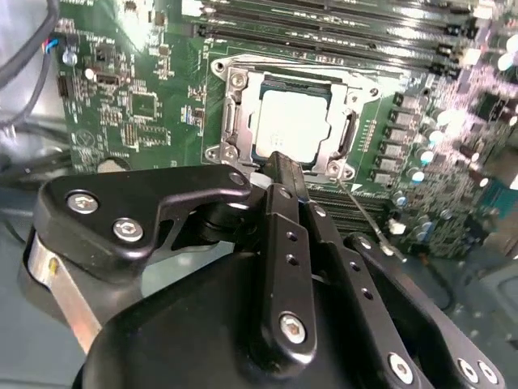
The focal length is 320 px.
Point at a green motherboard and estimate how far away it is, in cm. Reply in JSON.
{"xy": [137, 105], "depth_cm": 20.1}
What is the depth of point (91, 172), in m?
0.23
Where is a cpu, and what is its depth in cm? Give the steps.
Pixel: (290, 121)
Edges: (258, 121), (329, 131)
Size in pixels = sqrt((329 - 258)**2 + (131 - 121)**2) = 72 px
Physical size ~ 4.4 cm
Distance from the camera = focal length * physical size / size in pixels = 320 * 4.4 / 72 = 19.6 cm
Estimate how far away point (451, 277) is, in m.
0.23
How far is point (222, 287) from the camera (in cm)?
7.3
